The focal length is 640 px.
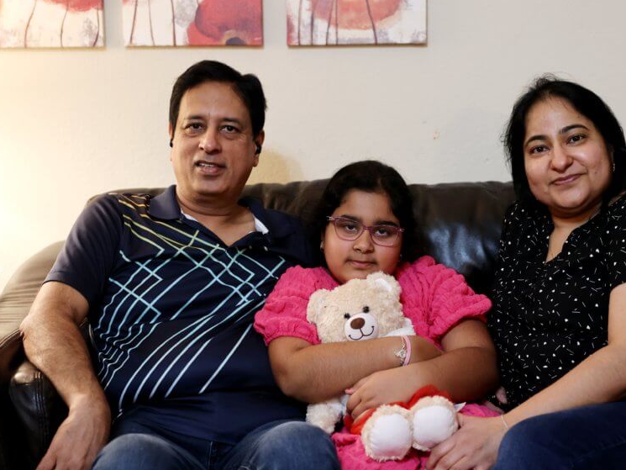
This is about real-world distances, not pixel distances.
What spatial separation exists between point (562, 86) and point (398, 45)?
76cm

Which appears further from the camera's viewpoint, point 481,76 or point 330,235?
point 481,76

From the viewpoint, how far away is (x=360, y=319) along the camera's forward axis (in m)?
1.35

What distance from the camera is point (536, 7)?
79.9 inches

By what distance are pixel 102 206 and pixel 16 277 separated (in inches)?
16.4

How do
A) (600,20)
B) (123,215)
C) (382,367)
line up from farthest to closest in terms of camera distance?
(600,20) > (123,215) > (382,367)

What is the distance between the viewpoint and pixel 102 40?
2110mm

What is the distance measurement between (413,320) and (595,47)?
3.92 feet

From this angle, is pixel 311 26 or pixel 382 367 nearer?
pixel 382 367

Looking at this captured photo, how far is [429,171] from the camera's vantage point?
213cm

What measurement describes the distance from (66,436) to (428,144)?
4.54ft

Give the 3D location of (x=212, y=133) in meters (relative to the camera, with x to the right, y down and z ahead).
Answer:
(-0.25, -0.25, 1.60)

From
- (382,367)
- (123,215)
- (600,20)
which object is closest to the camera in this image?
(382,367)

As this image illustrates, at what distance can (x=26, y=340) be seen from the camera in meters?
1.42

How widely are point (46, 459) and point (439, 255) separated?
108 cm

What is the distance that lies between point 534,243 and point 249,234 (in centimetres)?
69

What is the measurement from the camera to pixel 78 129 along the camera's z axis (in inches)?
86.0

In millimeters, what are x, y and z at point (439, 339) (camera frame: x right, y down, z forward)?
(293, 240, 1465)

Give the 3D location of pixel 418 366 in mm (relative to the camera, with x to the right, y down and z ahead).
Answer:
(219, 271, 1314)

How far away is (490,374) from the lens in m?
1.38

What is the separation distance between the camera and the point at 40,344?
139 cm

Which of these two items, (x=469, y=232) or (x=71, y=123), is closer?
(x=469, y=232)

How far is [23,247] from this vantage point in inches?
88.2
